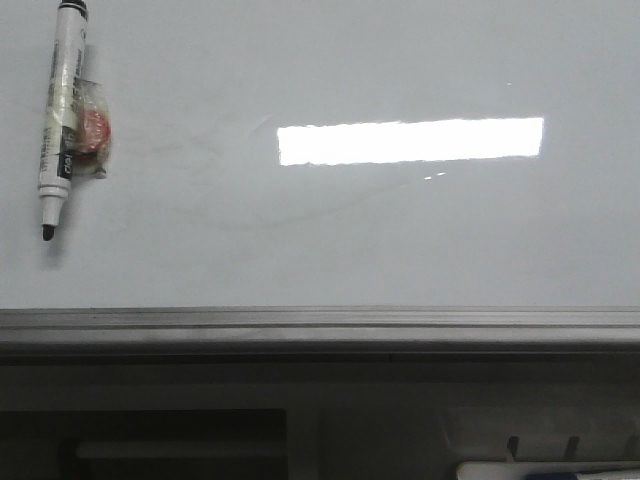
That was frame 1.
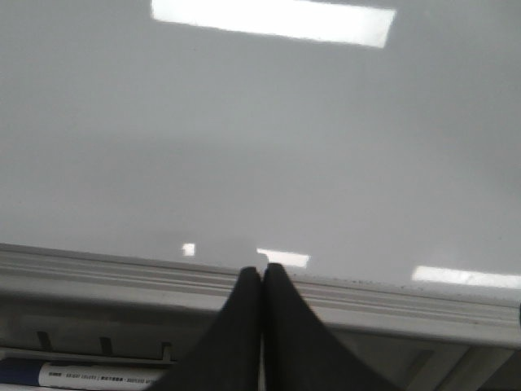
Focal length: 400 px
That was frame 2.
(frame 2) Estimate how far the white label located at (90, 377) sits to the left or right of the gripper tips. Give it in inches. Left by 4.5 inches.
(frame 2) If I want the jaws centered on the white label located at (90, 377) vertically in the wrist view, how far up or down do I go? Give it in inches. Down by 5.5 inches.
